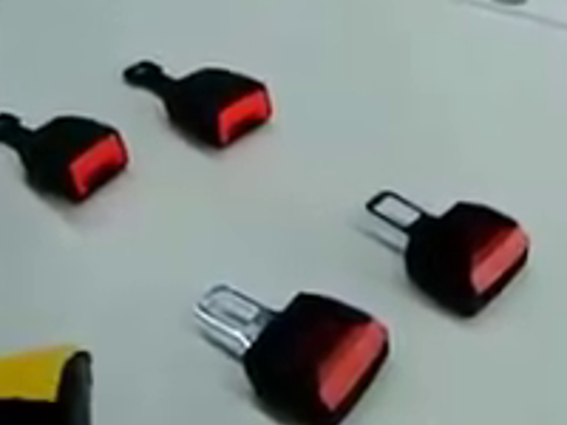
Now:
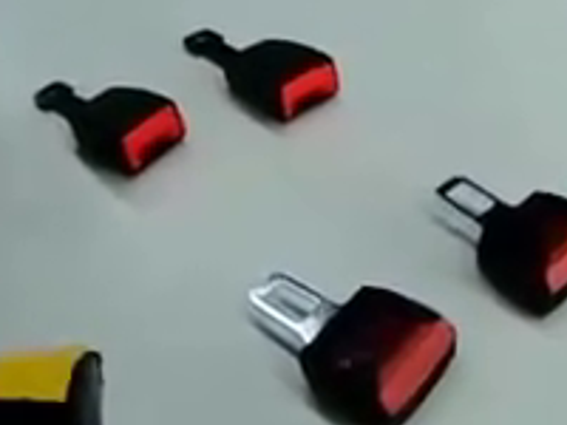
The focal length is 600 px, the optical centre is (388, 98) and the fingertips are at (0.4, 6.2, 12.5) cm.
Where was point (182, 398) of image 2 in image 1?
[136, 403]
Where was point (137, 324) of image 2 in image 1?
[95, 335]
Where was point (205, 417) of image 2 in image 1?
[158, 421]
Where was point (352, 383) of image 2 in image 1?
[294, 384]
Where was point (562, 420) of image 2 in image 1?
[493, 412]
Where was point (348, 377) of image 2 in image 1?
[290, 379]
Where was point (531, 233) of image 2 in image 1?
[456, 240]
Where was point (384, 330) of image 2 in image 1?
[320, 333]
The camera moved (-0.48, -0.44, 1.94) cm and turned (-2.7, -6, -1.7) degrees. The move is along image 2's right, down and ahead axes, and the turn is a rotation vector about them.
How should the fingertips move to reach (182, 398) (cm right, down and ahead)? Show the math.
In image 1: (136, 403)
Lens distortion: too large to triangulate
Estimated depth ≈ 21.8 cm
Right of the camera ≈ -8.6 cm
Down from the camera ≈ 12.6 cm
Offset = (right, down, depth) - fingertips = (-8.6, 12.6, 21.8) - (0.4, 6.2, 12.5) = (-9.0, 6.4, 9.3) cm
Between the fingers? no
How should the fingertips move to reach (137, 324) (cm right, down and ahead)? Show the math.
In image 1: (95, 335)
Lens distortion: too large to triangulate
Estimated depth ≈ 24.9 cm
Right of the camera ≈ -11.8 cm
Down from the camera ≈ 10.6 cm
Offset = (right, down, depth) - fingertips = (-11.8, 10.6, 24.9) - (0.4, 6.2, 12.5) = (-12.2, 4.4, 12.4) cm
Between the fingers? no
